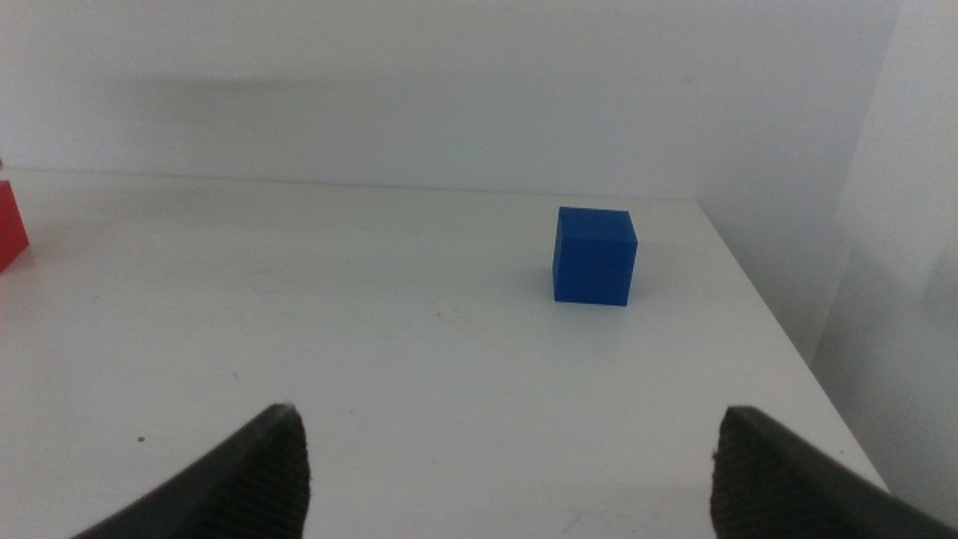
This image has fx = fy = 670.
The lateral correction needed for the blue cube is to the right.
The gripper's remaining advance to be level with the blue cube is 0.33 m.
